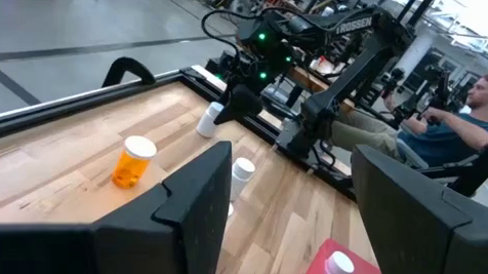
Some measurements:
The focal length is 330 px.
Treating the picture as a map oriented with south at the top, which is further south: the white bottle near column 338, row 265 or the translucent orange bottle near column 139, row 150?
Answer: The translucent orange bottle
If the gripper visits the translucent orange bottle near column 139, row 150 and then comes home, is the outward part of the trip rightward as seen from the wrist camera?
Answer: No
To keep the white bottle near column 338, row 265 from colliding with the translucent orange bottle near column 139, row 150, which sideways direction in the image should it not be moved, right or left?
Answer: Left
